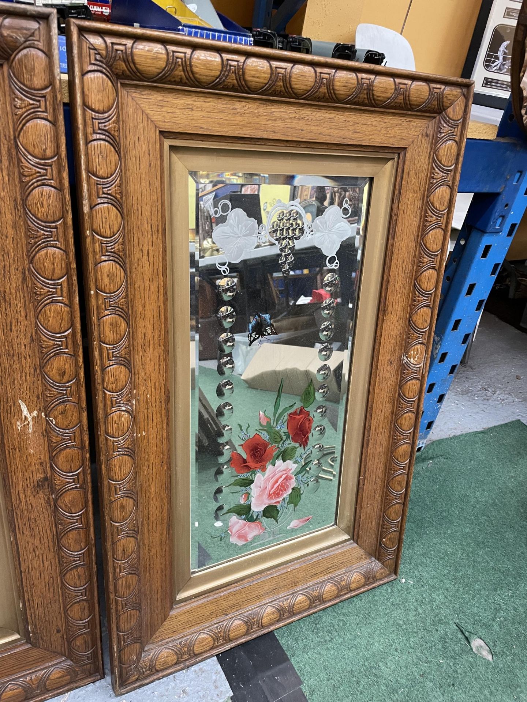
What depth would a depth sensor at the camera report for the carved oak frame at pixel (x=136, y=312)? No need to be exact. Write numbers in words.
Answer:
One hundred two centimetres.
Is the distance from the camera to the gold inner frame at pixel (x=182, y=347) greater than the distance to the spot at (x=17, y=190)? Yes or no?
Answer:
Yes.
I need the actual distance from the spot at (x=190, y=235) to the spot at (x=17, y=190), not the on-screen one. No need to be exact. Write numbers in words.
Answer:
Twenty-seven centimetres.
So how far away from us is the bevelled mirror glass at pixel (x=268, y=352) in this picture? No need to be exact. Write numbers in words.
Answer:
One hundred nineteen centimetres.
